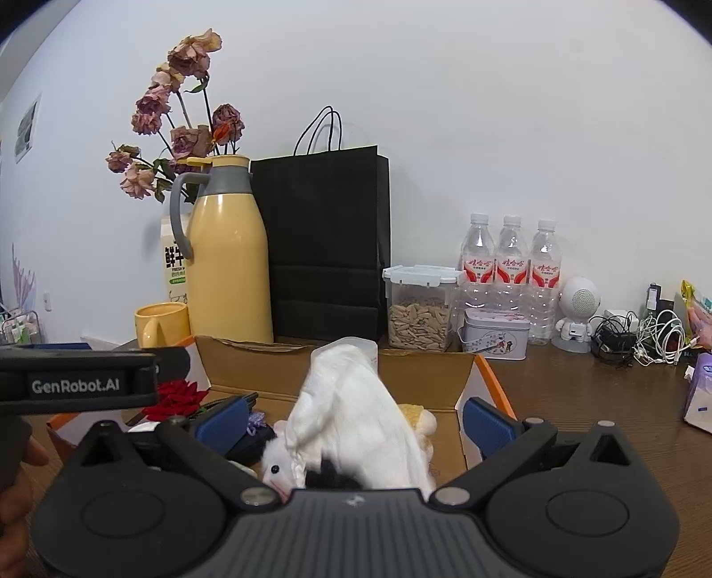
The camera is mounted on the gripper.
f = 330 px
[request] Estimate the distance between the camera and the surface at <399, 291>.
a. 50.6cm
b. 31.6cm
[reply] a
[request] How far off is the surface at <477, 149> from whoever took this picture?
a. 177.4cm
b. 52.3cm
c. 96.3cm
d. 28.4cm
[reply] b
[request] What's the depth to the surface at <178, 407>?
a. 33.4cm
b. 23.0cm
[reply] b
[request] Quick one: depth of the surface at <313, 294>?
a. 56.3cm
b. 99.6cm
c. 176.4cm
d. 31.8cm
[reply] a
